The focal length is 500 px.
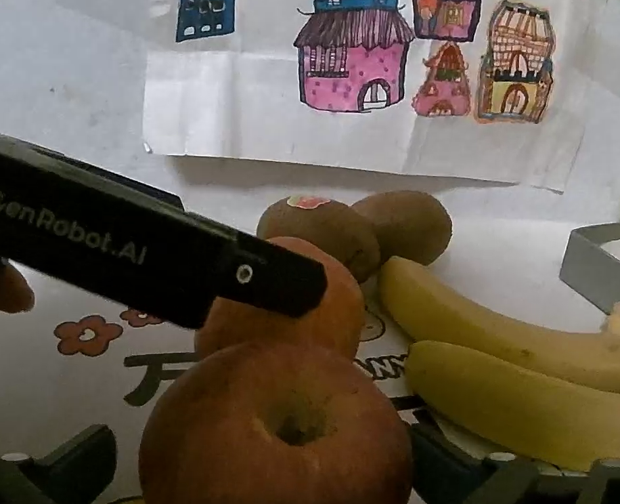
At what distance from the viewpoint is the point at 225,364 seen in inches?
4.35

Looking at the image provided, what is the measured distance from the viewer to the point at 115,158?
311mm

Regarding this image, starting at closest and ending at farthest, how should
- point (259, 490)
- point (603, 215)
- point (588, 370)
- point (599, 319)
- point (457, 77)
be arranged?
1. point (259, 490)
2. point (588, 370)
3. point (599, 319)
4. point (457, 77)
5. point (603, 215)

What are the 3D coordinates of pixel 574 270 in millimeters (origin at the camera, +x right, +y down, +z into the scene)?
(184, 8, 317)

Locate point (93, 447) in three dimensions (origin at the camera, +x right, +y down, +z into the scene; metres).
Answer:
(-0.048, 0.043, 0.099)

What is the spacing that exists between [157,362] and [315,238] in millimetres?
93

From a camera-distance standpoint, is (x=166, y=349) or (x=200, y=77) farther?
(x=200, y=77)

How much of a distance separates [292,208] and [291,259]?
0.107 m

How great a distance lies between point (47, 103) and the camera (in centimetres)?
28.2

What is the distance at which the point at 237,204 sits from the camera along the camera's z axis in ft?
1.140

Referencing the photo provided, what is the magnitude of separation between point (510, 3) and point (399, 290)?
25.7 cm

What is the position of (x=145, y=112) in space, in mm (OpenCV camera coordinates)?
(-100, -89, 297)

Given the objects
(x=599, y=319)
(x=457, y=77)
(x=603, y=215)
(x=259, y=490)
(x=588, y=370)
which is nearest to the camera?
(x=259, y=490)

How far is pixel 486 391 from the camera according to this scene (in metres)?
0.181

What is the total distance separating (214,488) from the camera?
88 millimetres

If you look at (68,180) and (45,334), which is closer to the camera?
(68,180)

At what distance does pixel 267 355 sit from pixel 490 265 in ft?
0.842

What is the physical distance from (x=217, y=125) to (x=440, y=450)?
256 millimetres

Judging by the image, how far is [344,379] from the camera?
114 millimetres

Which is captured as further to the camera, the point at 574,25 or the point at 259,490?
the point at 574,25

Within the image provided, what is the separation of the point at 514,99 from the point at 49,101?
13.27 inches

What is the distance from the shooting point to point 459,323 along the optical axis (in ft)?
0.704

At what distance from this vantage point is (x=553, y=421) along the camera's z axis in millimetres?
167
